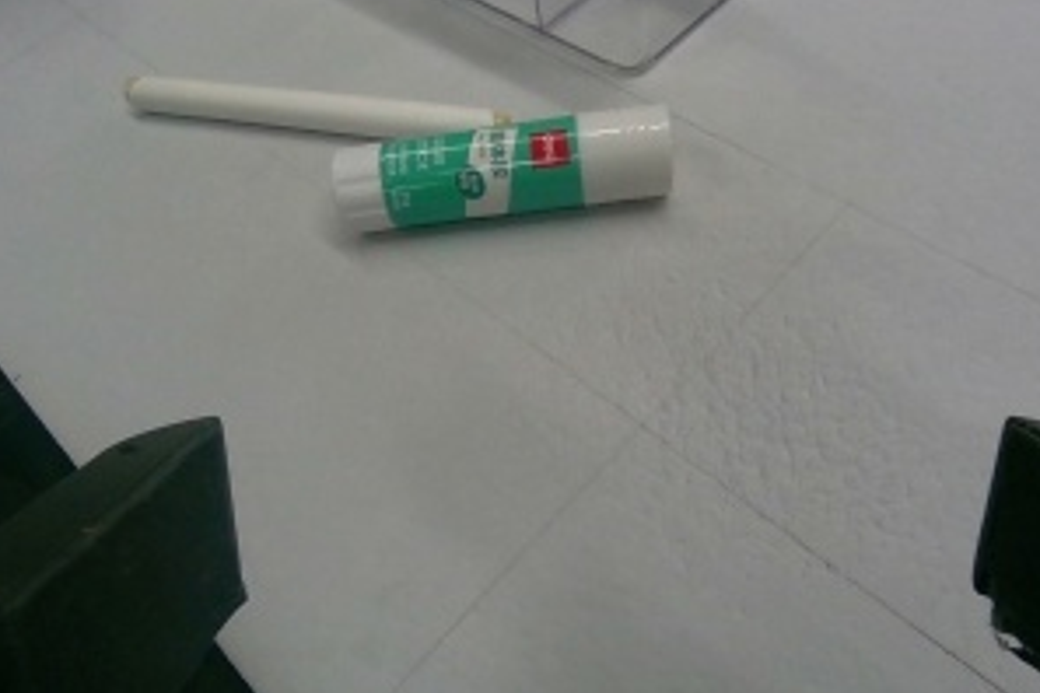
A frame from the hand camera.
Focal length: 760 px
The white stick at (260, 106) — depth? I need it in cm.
26.0 centimeters
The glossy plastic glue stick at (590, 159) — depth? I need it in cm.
20.9 centimeters
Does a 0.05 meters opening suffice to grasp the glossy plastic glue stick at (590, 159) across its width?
yes
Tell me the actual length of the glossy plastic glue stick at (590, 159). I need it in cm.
9.4 centimeters
